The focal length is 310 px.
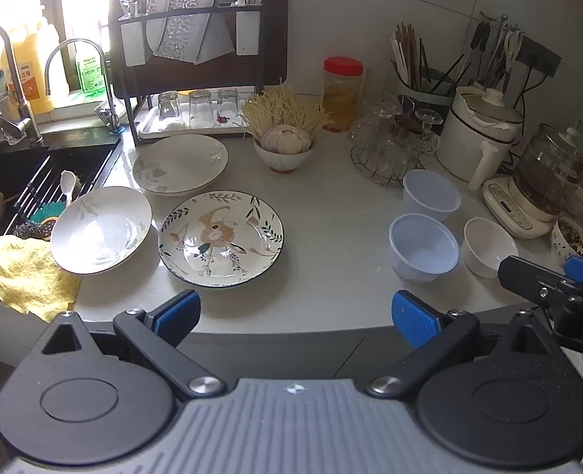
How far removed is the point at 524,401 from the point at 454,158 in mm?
694

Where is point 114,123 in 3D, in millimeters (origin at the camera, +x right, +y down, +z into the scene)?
(-439, -273, 638)

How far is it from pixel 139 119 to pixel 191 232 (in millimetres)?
444

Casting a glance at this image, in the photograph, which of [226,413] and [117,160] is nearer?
[226,413]

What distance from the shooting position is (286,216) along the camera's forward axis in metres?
0.515

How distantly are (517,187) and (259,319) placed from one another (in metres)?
0.600

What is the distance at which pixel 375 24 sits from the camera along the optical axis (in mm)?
593

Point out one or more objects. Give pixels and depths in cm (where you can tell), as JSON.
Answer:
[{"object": "kettle", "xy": [545, 186], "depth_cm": 47.8}, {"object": "sink", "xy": [17, 186]}, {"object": "red-lidded jar", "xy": [343, 95], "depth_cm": 65.7}, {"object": "cooker", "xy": [479, 136], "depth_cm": 54.3}, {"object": "yellow cloth", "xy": [22, 276]}, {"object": "flower-patterned plate", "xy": [220, 239], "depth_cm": 46.0}]

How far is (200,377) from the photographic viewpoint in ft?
0.212

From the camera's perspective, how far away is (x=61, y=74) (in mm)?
646

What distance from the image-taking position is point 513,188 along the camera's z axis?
558mm

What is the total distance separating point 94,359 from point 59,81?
1.011 metres

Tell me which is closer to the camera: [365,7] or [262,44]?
[262,44]

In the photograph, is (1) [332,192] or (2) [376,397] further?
(1) [332,192]

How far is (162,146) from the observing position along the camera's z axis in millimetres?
572

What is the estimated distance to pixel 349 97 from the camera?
661 millimetres

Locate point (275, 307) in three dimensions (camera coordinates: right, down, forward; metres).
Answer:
(-0.021, 0.093, 0.404)

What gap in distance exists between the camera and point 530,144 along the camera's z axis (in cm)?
49.7
